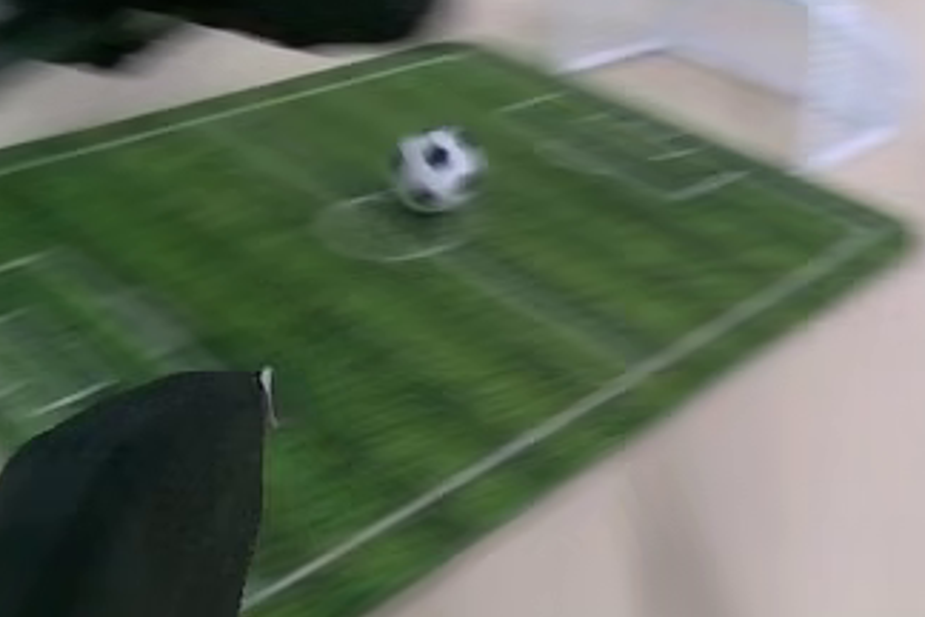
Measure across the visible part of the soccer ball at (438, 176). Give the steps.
Actual span ≈ 2.3 cm
Edge pixels: (438, 129), (438, 212)
Span in pixels = 212 - 129 = 83 px
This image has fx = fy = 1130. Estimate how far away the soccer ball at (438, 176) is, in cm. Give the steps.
Depth = focal length × actual span / span in pixels = 1130 × 2.3 / 83 = 31.3 cm
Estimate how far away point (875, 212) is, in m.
0.343
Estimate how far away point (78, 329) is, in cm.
24.8
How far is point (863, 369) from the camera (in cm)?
26.5
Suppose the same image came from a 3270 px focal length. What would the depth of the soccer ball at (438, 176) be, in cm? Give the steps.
Depth = focal length × actual span / span in pixels = 3270 × 2.3 / 83 = 90.6 cm
